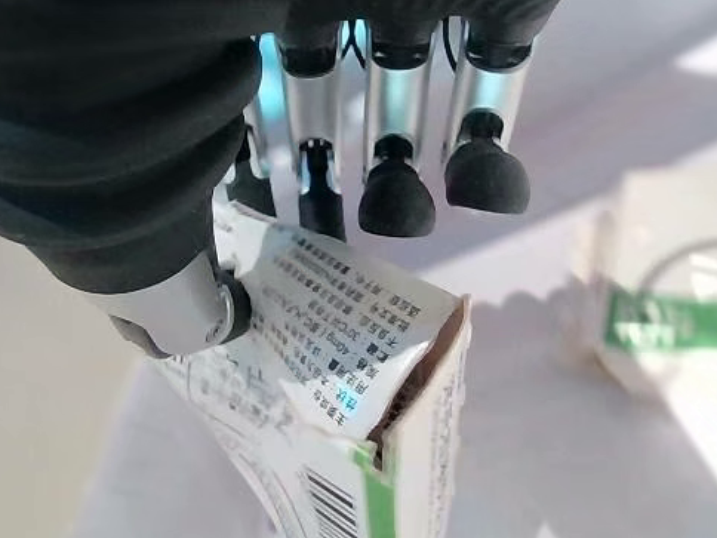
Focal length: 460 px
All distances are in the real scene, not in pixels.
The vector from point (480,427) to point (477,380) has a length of 0.021 meters.
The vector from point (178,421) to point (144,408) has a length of 0.022 meters.
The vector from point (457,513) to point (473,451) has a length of 0.025 meters.
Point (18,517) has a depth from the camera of 0.434 meters.
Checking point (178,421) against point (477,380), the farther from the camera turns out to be point (178,421).
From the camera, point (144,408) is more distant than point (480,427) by 0.067 meters.
